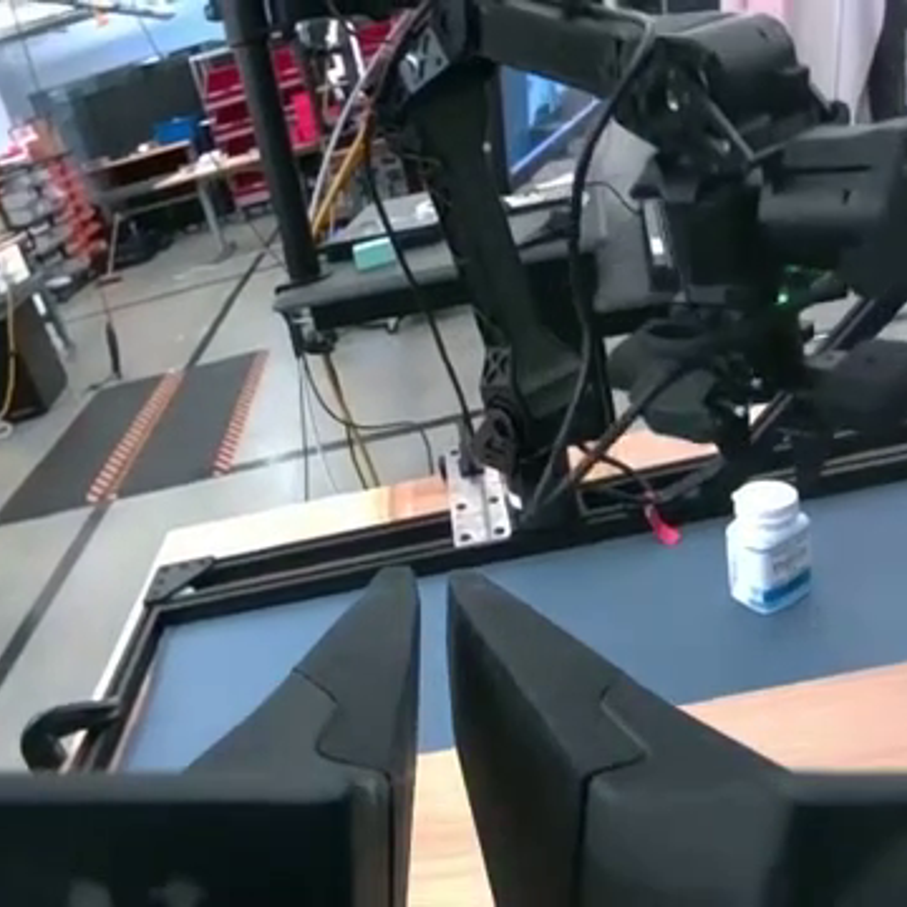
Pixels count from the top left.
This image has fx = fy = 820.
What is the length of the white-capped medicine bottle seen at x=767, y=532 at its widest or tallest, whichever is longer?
94 millimeters.
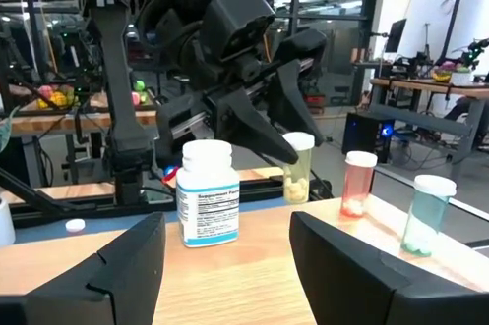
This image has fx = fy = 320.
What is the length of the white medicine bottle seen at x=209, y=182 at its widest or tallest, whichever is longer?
88 millimeters.
